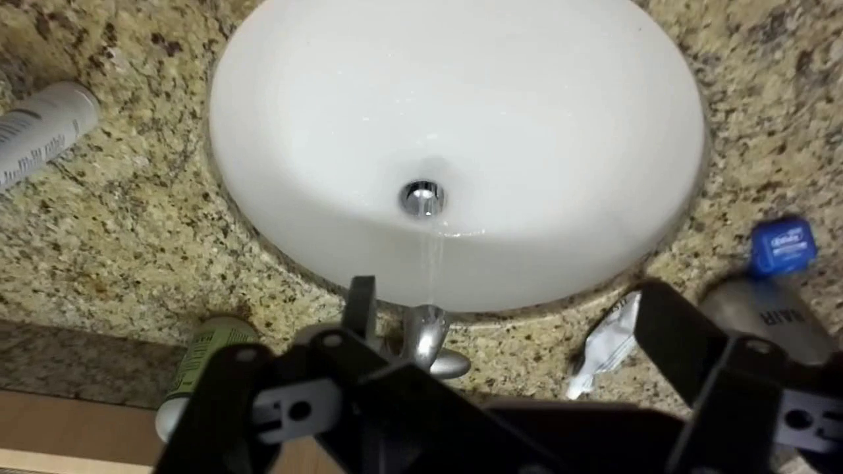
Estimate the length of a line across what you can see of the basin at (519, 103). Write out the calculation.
Actual size: about 40.1 cm
Edge pixels: (213, 155), (705, 155)
Apparent size = 705 - 213 = 492 px
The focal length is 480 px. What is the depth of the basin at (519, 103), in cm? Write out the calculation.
Distance = focal length * actual size / apparent size = 480 * 40.1 / 492 = 39.1 cm
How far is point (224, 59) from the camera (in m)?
0.350
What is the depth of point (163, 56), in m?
0.345
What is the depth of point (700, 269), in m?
0.459
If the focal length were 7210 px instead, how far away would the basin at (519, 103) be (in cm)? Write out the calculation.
Distance = focal length * actual size / apparent size = 7210 * 40.1 / 492 = 587.6 cm
